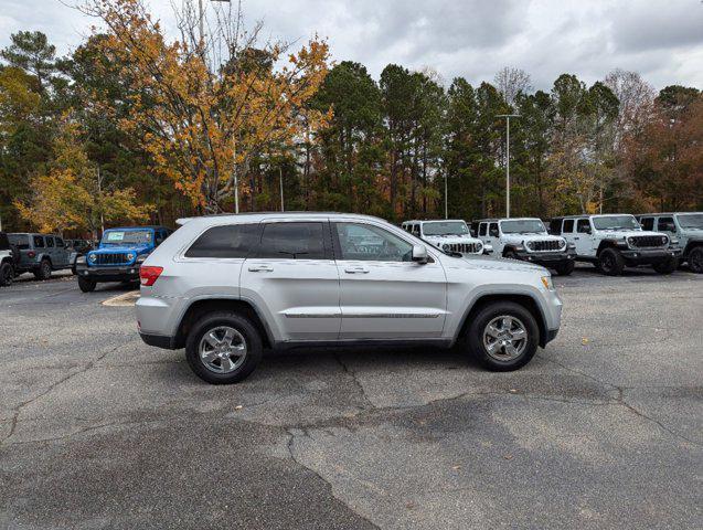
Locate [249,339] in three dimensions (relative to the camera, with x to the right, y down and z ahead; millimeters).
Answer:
(-1047, 768, 5055)

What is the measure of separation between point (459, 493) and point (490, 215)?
56161mm

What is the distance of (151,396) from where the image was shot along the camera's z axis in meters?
4.82

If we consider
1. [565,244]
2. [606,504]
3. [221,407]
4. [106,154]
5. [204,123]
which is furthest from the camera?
[106,154]

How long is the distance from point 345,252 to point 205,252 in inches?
58.3

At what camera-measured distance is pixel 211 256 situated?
5148mm

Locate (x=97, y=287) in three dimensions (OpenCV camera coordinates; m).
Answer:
(-8.05, 0.72, 15.54)

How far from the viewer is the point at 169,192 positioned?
42875 millimetres

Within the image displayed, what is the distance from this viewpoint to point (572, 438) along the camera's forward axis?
12.3 feet

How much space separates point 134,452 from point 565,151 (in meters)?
40.6

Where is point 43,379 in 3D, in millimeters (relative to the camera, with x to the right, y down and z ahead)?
(-3443, 1277, 5480)

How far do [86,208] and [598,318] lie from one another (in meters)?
31.4

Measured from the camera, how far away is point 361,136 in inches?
1762

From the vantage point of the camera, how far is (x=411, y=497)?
9.79ft

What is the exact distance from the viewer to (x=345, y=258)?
5.21 meters

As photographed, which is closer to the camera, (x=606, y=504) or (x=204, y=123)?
(x=606, y=504)

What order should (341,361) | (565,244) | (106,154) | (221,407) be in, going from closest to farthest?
(221,407), (341,361), (565,244), (106,154)

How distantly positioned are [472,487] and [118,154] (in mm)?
40661

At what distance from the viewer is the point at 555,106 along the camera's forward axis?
48.2 m

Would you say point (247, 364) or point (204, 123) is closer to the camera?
point (247, 364)

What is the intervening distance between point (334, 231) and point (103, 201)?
3036 centimetres

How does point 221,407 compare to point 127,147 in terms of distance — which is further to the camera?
point 127,147

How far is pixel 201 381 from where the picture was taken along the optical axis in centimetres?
525
